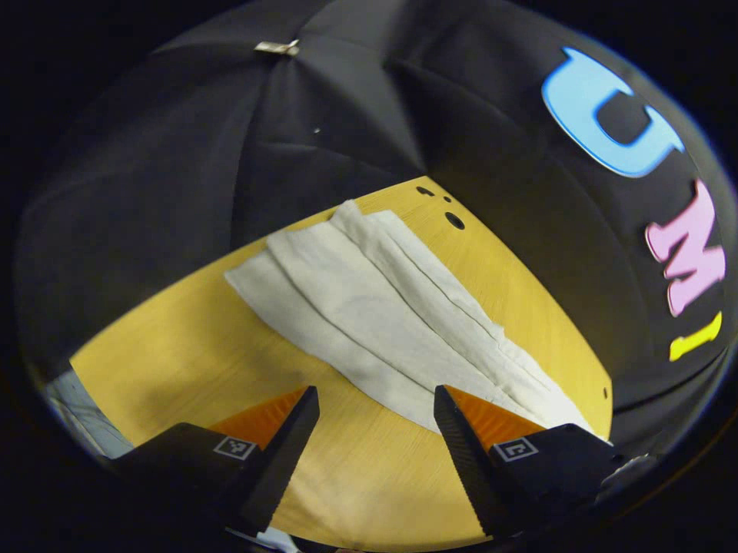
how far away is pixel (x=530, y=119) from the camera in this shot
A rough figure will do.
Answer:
0.32 m
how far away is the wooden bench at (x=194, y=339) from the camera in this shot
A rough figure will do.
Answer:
0.14 m
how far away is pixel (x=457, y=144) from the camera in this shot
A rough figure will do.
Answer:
0.48 m
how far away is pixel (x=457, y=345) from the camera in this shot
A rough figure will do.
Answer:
0.25 m
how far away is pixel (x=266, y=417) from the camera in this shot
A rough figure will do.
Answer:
0.09 m
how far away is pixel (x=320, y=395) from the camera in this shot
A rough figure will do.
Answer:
0.16 m
